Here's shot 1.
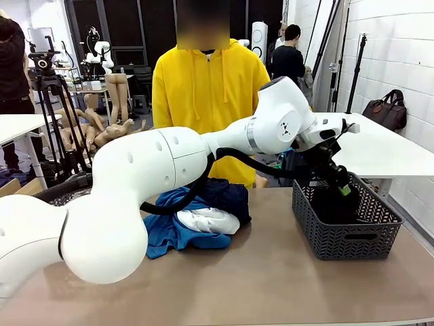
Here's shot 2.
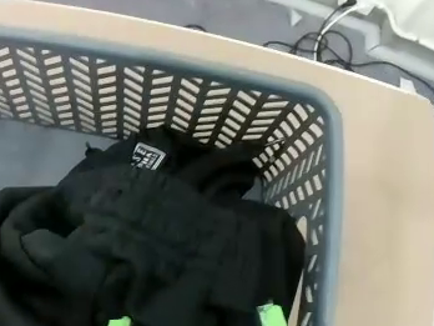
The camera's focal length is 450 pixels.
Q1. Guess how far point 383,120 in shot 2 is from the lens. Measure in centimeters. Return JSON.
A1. {"answer_cm": 42.4}

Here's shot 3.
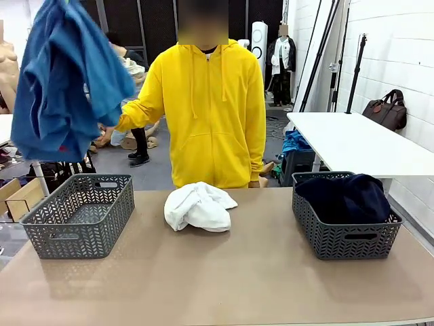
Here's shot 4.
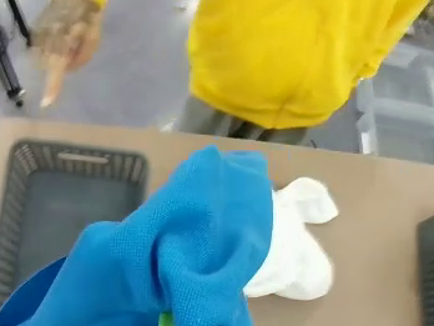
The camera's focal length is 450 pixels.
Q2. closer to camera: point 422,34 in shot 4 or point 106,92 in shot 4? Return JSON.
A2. {"answer": "point 106,92 in shot 4"}

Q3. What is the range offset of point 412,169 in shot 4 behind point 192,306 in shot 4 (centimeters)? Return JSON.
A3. {"answer_cm": 82.8}

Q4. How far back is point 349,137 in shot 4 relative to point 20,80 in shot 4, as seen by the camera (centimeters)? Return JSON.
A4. {"answer_cm": 27.0}

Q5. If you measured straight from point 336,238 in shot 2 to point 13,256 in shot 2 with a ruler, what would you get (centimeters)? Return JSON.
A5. {"answer_cm": 16.6}

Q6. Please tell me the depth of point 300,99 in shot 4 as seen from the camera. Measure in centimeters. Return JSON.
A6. {"answer_cm": 92.3}

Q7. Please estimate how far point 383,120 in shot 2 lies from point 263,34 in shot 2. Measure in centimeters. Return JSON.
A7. {"answer_cm": 116.8}

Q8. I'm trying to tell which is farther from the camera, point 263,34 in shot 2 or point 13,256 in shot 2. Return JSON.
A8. {"answer": "point 263,34 in shot 2"}

